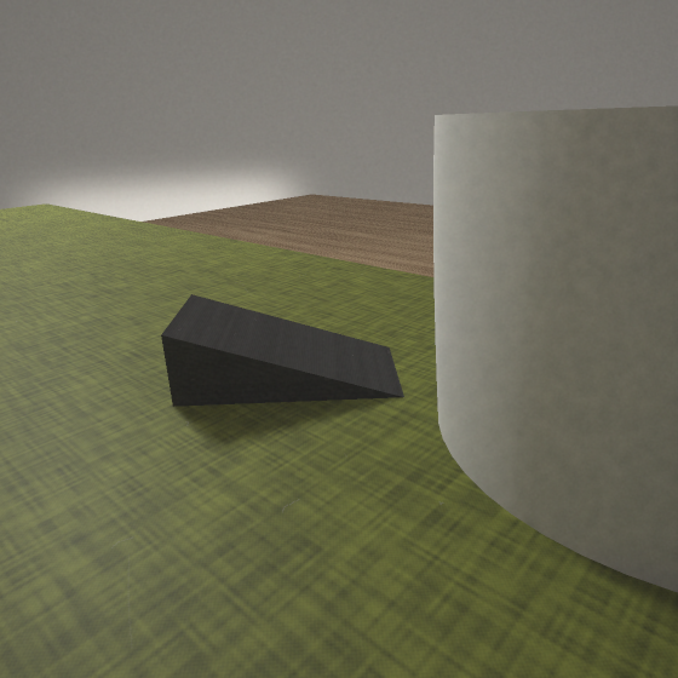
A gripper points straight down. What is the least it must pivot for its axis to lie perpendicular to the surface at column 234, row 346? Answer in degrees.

18°

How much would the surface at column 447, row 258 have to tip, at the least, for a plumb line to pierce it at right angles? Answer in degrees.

87°

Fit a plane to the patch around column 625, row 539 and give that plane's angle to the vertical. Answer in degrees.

4°

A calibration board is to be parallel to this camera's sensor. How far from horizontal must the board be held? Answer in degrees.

68°

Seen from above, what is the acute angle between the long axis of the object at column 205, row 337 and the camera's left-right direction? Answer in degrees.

2°

